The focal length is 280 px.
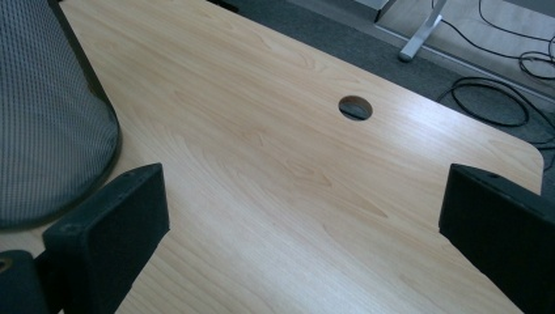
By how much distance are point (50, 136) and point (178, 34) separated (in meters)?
0.302

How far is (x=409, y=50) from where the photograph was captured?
1468 millimetres

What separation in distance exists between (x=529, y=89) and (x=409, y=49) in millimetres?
622

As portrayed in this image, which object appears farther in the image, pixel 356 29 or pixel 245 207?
pixel 356 29

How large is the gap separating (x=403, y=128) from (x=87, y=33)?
52.9cm

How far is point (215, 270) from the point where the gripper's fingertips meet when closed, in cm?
21.0

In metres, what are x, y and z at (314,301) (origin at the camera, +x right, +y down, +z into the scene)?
(0.037, 0.138, 0.272)

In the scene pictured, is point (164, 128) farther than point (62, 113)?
Yes

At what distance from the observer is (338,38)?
155.1 centimetres

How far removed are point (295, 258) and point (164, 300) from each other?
131 mm

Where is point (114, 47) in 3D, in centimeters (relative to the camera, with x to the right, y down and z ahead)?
(-26.2, -17.8, 45.7)

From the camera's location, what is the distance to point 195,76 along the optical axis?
16.94 inches

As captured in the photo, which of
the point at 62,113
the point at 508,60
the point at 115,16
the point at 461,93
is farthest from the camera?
the point at 508,60

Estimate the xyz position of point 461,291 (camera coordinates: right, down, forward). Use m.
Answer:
(0.188, 0.135, 0.286)

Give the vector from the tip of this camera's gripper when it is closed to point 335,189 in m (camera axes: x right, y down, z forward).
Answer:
(0.062, 0.029, 0.227)

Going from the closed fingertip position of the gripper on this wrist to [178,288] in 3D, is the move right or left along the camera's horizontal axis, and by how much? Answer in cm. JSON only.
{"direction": "left", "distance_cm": 10.3}

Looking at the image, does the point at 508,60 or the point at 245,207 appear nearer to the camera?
the point at 245,207

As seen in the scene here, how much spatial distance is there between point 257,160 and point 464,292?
26.1 centimetres

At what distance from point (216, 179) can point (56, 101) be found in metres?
0.169

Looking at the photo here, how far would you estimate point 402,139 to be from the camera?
388mm

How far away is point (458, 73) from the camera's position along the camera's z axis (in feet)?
4.749

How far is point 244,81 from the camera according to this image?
0.431 meters

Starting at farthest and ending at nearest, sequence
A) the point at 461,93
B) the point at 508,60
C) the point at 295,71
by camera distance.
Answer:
the point at 508,60 → the point at 461,93 → the point at 295,71

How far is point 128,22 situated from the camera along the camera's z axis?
495 mm

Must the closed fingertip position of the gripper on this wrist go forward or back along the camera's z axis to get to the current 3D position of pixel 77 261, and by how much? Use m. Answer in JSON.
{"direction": "back", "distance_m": 0.057}

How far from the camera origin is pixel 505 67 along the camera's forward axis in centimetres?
149.9

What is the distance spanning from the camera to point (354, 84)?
1.448 ft
